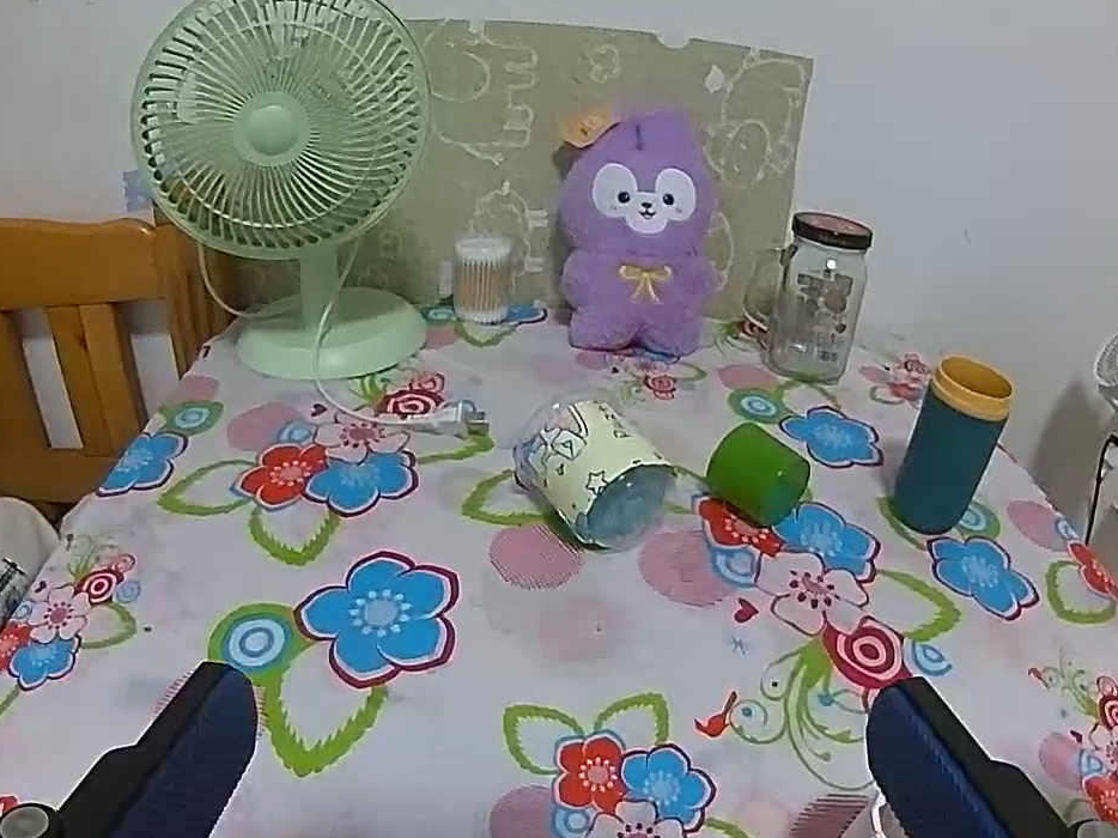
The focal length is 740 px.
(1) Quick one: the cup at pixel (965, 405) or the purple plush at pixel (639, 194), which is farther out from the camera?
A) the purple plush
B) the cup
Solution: A) the purple plush
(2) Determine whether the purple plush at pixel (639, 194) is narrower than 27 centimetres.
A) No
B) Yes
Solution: B) Yes
